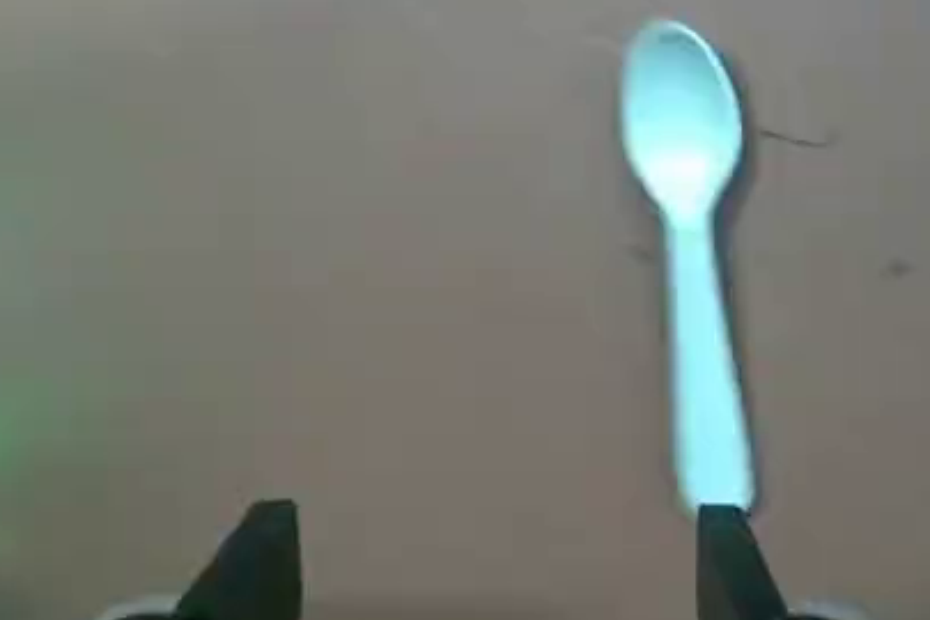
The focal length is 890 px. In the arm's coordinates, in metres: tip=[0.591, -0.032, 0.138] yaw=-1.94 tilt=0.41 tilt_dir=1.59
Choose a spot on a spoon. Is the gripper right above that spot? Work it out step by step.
Spoon: at (690, 260)
Spot straight below the gripper: (686, 288)
Offset right in the picture ≈ 0.001 m
Offset up in the picture ≈ 0.009 m
Picture right, in the arm's axes = (cos(yaw), sin(yaw)) = (cos(-1.94), sin(-1.94)) = (-0.361, -0.933)
Picture up, in the arm's axes = (-sin(yaw), cos(yaw)) = (0.933, -0.361)
Move = offset right × picture right + offset up × picture up = 0.001 × (-0.361, -0.933) + 0.009 × (0.933, -0.361) = (0.008, -0.004) m
Target = tip + move = (0.591, -0.032) + (0.008, -0.004) = (0.599, -0.036) m
Length of the move = √(0.008² + (-0.004)²) = 0.009 m
Lined up (within 0.02 m)? 0.009 < 0.02, so yes
